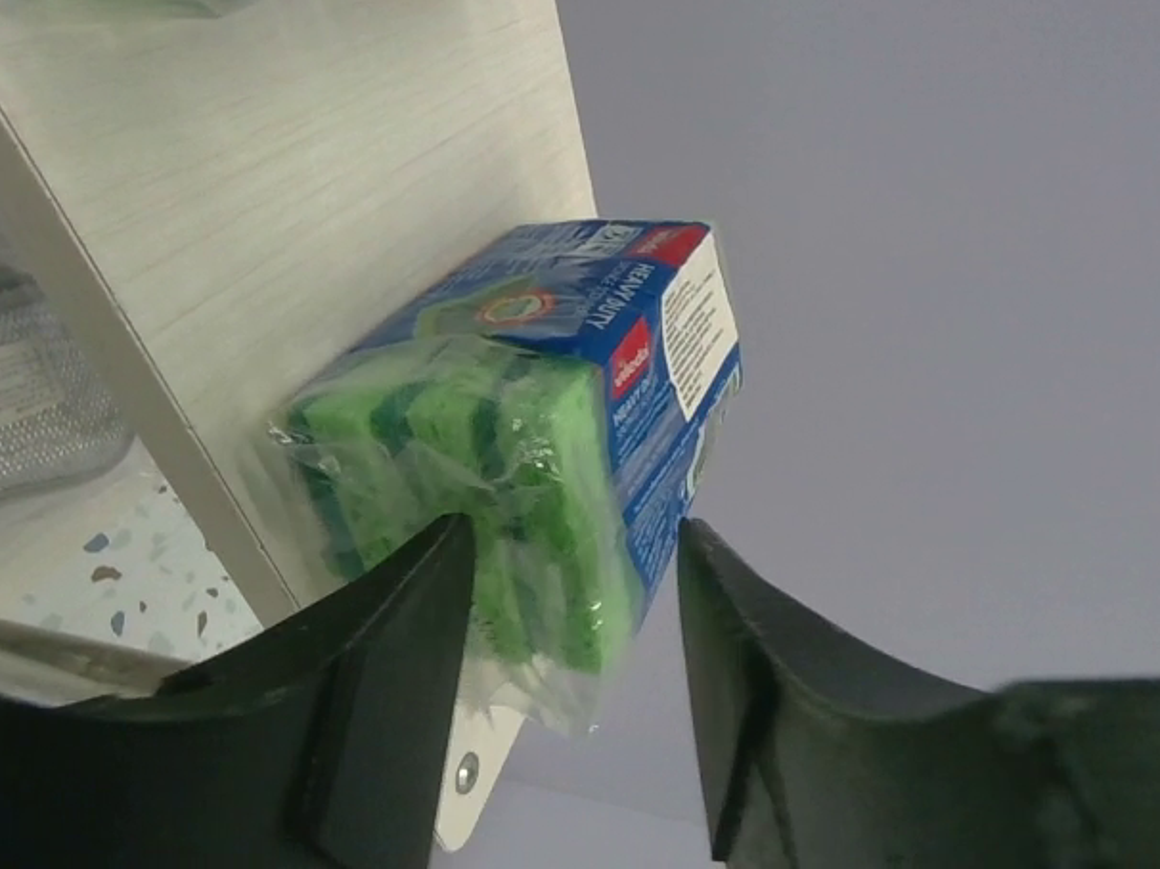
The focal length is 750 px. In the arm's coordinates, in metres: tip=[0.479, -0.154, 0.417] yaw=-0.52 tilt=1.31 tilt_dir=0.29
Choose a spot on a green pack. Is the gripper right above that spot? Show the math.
Green pack: pixel (544, 448)
Spot straight below the gripper: (572, 538)
Offset right in the image ≈ -0.016 m
Offset up in the image ≈ 0.020 m
Image right, in the arm's axes = (cos(yaw), sin(yaw)) = (cos(-0.52), sin(-0.52)) = (0.868, -0.497)
Image up, in the arm's axes = (-sin(yaw), cos(yaw)) = (0.497, 0.868)
Move = offset right × image right + offset up × image up = -0.016 × (0.868, -0.497) + 0.020 × (0.497, 0.868) = (-0.004, 0.025) m
Goal = tip + move = (0.479, -0.154) + (-0.004, 0.025) = (0.475, -0.129) m
Distance to move = √((-0.004)² + 0.025²) = 0.025 m
Lined up (within 0.02 m)? 0.025 ≥ 0.02, so no
